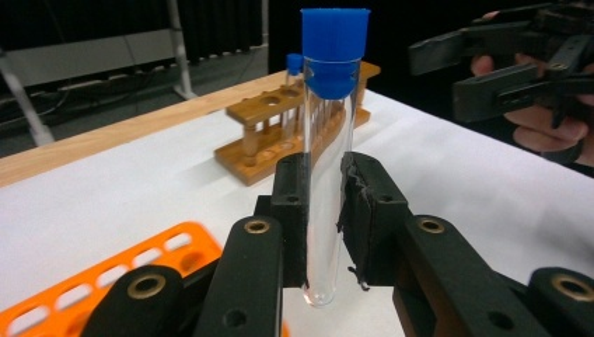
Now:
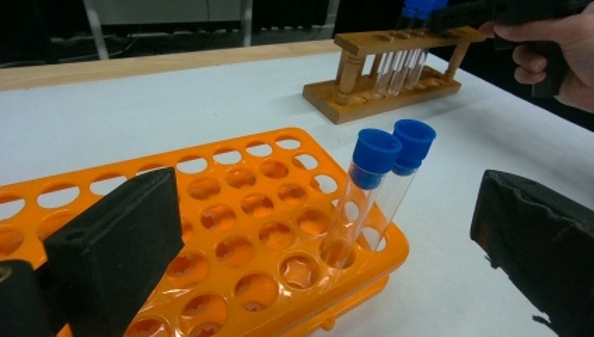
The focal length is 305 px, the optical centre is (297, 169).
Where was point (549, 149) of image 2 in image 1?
[450, 165]
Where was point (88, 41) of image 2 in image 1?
[15, 104]
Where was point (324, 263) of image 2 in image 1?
out of view
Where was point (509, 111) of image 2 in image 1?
[416, 130]
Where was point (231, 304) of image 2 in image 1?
out of view
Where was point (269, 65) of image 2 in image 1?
[183, 129]
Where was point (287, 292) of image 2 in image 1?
out of view
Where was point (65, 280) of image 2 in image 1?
on the gripper
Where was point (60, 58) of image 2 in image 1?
out of view
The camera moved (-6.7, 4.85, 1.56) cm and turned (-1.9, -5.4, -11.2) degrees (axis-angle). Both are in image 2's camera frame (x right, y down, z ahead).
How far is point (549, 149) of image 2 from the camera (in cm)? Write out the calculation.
Match in image 1: (450, 165)
Lens distortion: small
With the camera's turn undone = (450, 165) rotated by (1.9, 5.4, 11.2) degrees = (486, 189)
Parallax in x = 486 - 549 = -63 px
Pixels from centre = 486 - 297 = 189 px
Depth = (focal length * move right - pixels from centre * move ahead) / parallax = (305 * (-6.7) - 189 * 1.56) / (-63) = (-2043.5 - 294.84) / (-63) = -2338.34 / (-63) = 37.1 cm
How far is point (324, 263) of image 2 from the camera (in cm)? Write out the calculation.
Match in image 1: out of view, so can't triangulate
Estimated depth ≈ 14.7 cm
